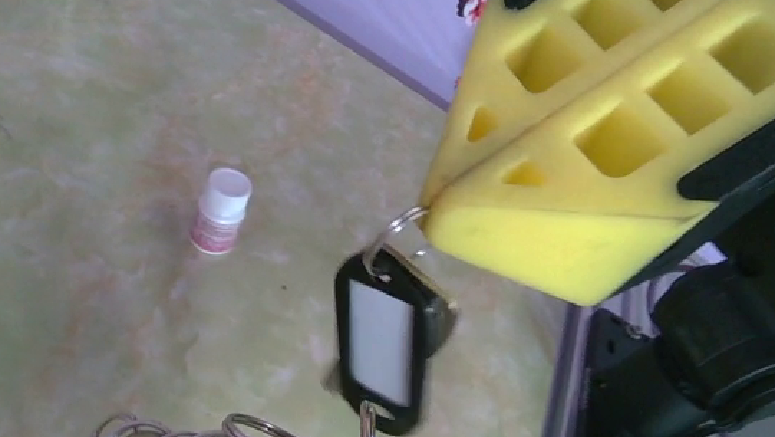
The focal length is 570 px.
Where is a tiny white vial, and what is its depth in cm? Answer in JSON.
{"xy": [224, 200], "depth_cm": 32.7}
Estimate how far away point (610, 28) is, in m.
0.092
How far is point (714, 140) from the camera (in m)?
0.081
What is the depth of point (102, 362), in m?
0.285
